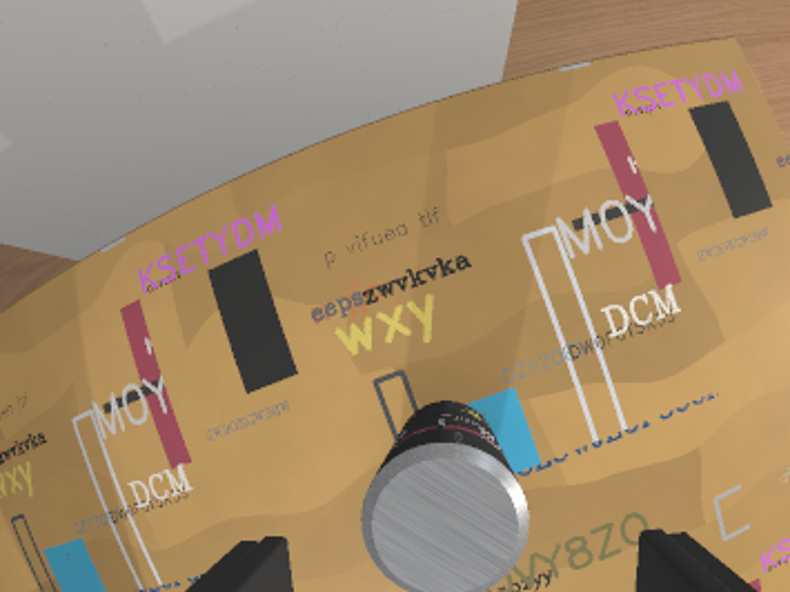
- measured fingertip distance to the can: 4 cm.
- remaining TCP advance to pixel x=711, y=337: 17 cm.
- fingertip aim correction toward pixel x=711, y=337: 15 cm right, then 6 cm up.
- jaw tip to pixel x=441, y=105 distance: 26 cm.
